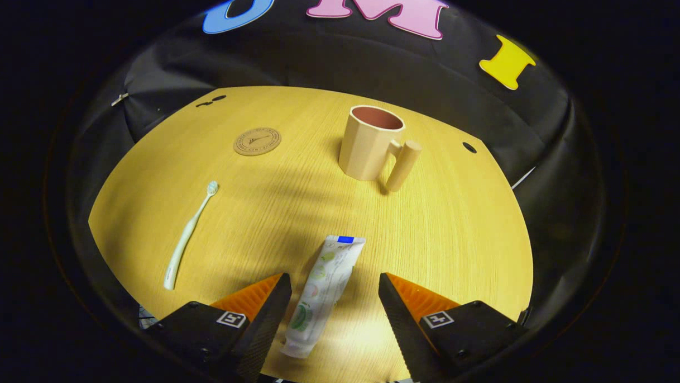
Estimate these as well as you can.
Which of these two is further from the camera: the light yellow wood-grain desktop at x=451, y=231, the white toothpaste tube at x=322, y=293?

the light yellow wood-grain desktop

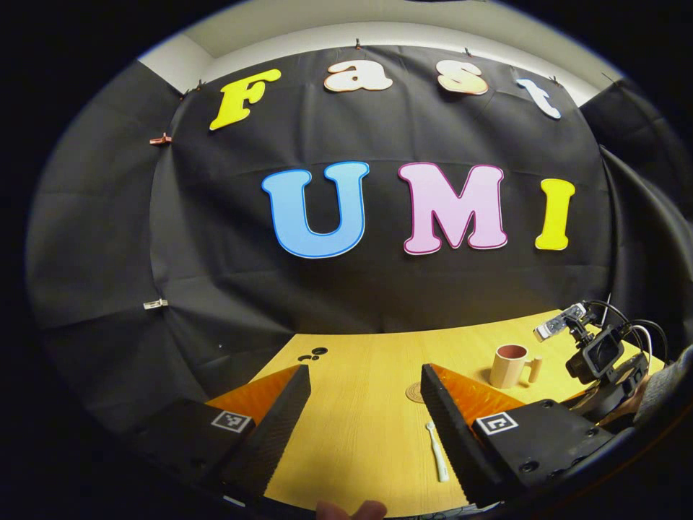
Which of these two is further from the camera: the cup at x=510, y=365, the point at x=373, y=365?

the point at x=373, y=365

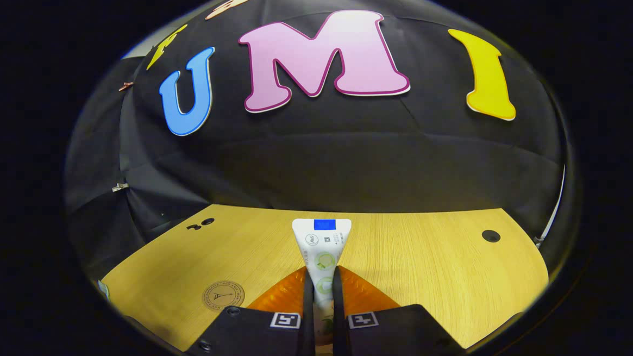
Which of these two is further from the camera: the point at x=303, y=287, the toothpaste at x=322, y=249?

the toothpaste at x=322, y=249

